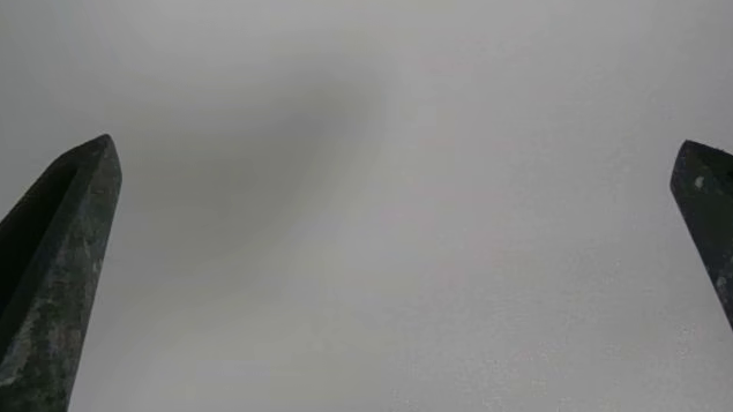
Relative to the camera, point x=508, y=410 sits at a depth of twenty-four centimetres.
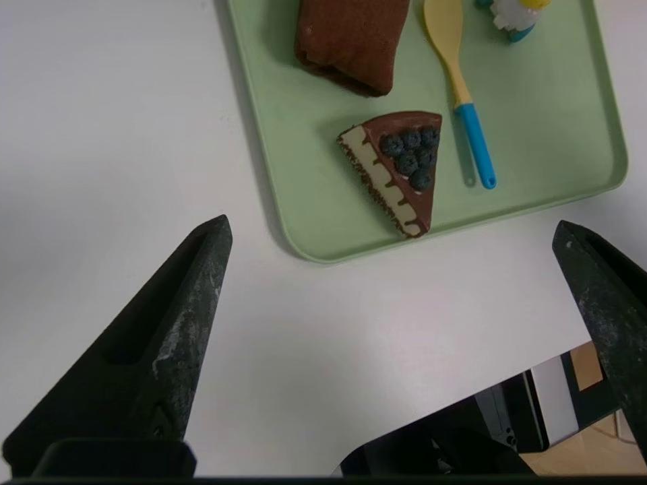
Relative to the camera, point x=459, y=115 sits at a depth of thirty-seven centimetres.
